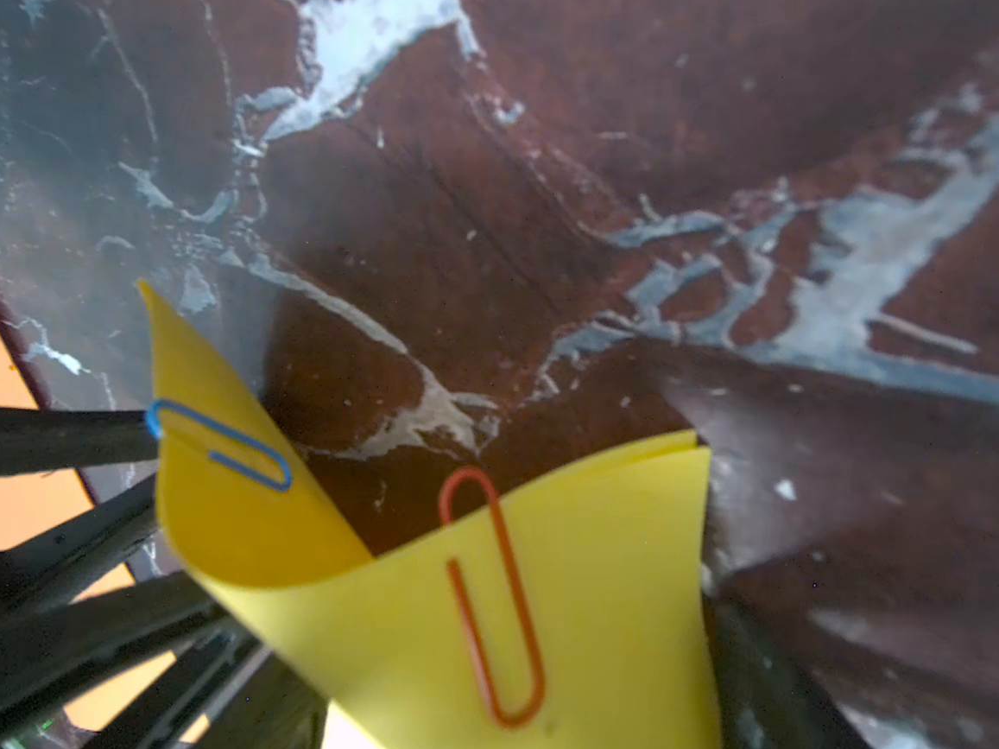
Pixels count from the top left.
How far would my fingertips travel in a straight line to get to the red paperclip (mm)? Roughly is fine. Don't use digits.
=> twelve millimetres
